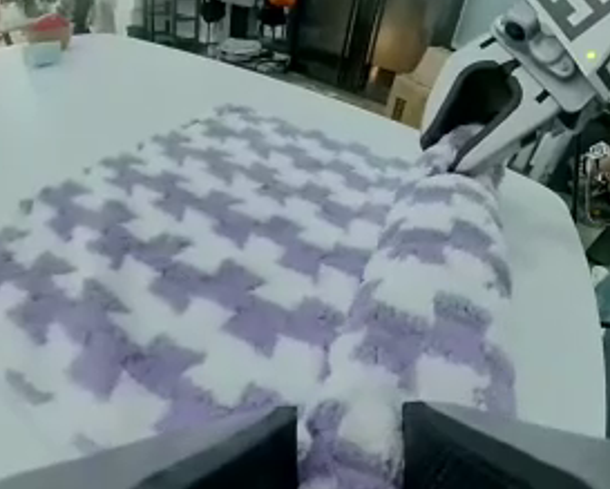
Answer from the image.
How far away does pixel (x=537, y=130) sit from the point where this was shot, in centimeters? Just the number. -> 21.8
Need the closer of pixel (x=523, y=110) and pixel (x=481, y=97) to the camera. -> pixel (x=523, y=110)
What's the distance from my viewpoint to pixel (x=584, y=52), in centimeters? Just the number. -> 16.4
